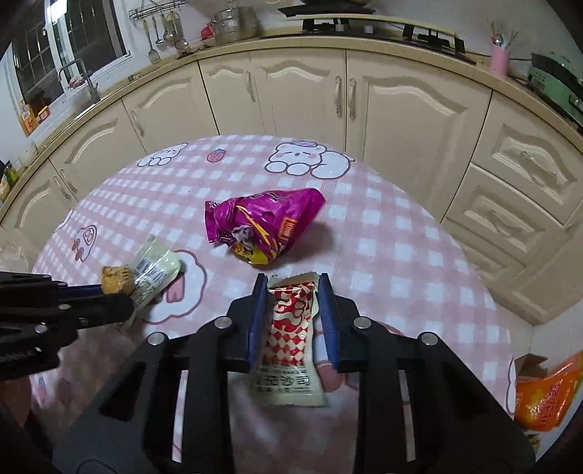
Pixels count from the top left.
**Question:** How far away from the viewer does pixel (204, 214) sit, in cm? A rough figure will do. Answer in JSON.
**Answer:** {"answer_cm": 17}

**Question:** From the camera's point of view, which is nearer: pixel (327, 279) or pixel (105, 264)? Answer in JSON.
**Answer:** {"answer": "pixel (327, 279)"}

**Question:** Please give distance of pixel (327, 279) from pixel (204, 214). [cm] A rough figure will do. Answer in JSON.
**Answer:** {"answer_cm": 11}

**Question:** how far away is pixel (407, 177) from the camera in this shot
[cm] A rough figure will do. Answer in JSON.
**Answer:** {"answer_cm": 64}

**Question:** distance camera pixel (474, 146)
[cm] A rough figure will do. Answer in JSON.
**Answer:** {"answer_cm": 42}

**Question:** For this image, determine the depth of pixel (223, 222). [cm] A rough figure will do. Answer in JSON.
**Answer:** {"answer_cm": 13}

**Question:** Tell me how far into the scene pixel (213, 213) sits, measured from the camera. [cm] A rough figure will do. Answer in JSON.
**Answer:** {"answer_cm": 14}

